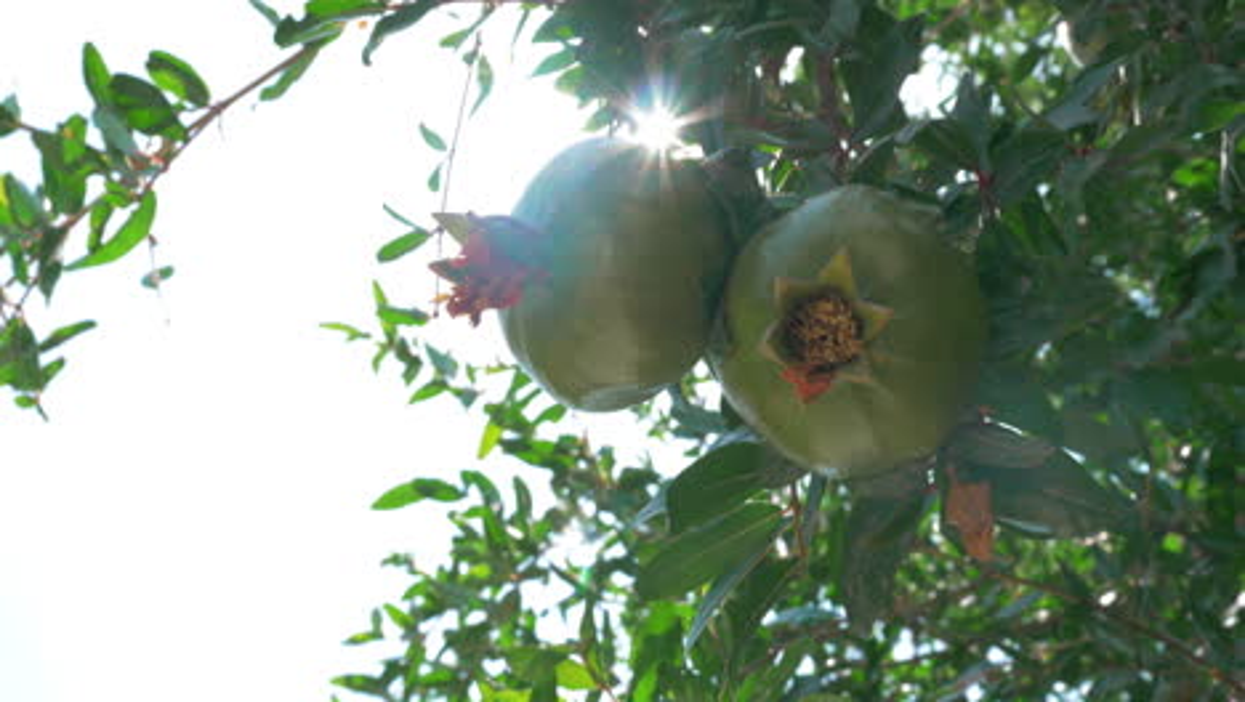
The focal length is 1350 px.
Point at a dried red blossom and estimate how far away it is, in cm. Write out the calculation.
Pixel: (482, 277)
Edges: (437, 299), (544, 272)
Apparent span = sqrt((544 - 437)^2 + (299 - 272)^2) = 110 px
Actual span: about 3.3 cm
Distance = focal length * actual span / apparent span = 1350 * 3.3 / 110 = 40.5 cm
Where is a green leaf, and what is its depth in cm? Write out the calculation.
Pixel: (1057, 501)
Edges: (977, 474), (1134, 514)
Apparent span = sqrt((1134 - 977)^2 + (514 - 474)^2) = 162 px
Actual span: about 4.8 cm
Distance = focal length * actual span / apparent span = 1350 * 4.8 / 162 = 40.0 cm
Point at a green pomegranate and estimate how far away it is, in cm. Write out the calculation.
Pixel: (599, 272)
Edges: (506, 339), (711, 195)
Apparent span = sqrt((711 - 506)^2 + (339 - 195)^2) = 251 px
Actual span: about 7.4 cm
Distance = focal length * actual span / apparent span = 1350 * 7.4 / 251 = 39.8 cm
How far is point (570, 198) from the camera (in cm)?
40.3
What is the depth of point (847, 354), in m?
0.361
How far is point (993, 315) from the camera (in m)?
0.389
